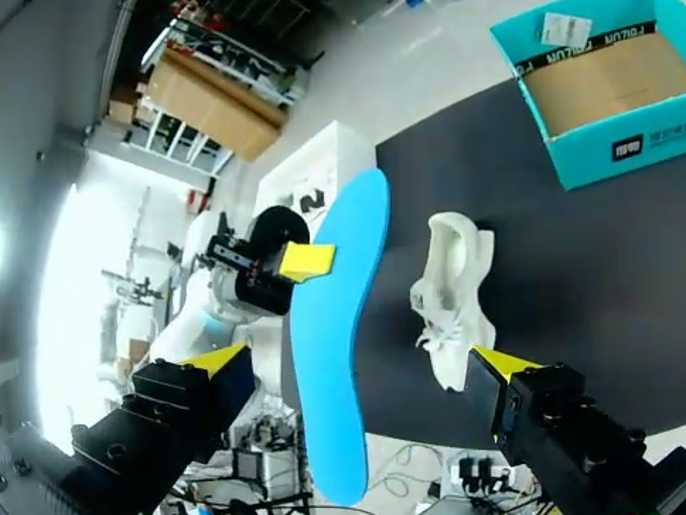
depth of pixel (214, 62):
2.60 metres
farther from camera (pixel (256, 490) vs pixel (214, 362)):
pixel (256, 490)
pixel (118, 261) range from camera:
3.55 metres
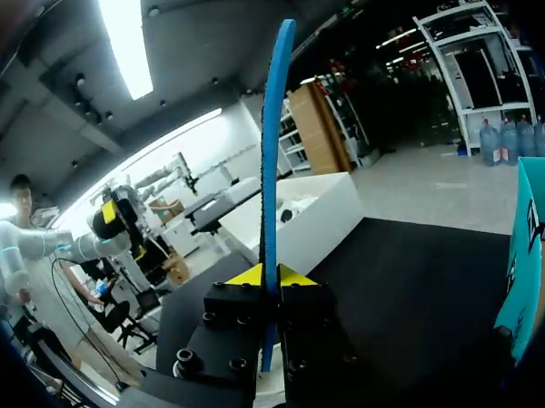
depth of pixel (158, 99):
3.40 metres
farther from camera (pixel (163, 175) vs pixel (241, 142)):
pixel (241, 142)
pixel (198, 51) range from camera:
2.56 metres
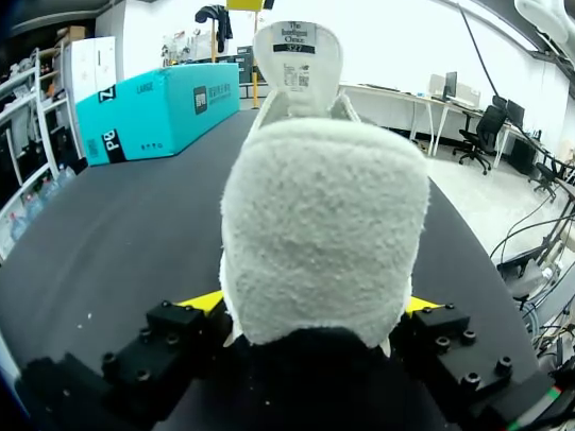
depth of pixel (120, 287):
0.14 metres
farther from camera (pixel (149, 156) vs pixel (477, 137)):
pixel (477, 137)
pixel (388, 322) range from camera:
0.06 metres
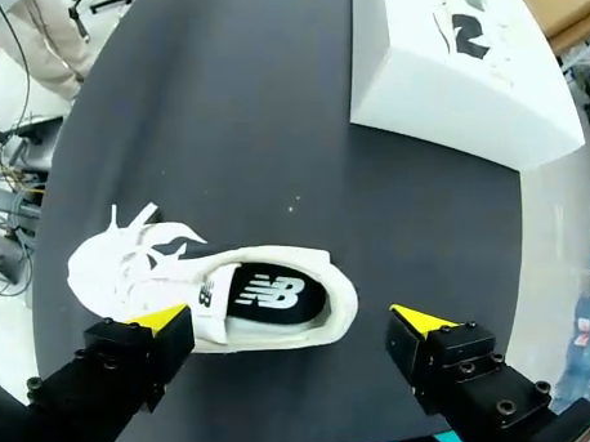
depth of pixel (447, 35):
0.33 metres
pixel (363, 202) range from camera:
0.30 metres
